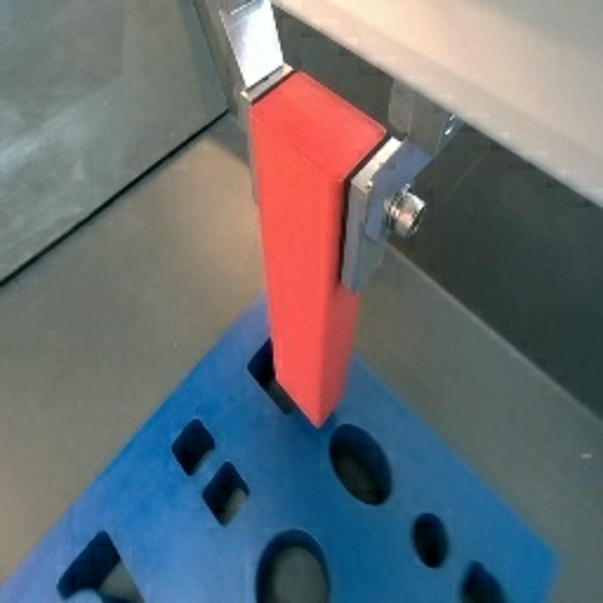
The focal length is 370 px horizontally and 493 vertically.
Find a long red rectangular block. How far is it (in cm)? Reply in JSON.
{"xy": [307, 142], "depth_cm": 11.0}
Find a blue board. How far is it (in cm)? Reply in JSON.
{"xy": [222, 479], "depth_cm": 24.1}
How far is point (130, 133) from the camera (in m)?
0.417
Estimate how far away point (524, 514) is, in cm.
26.2
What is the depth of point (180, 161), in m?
0.438
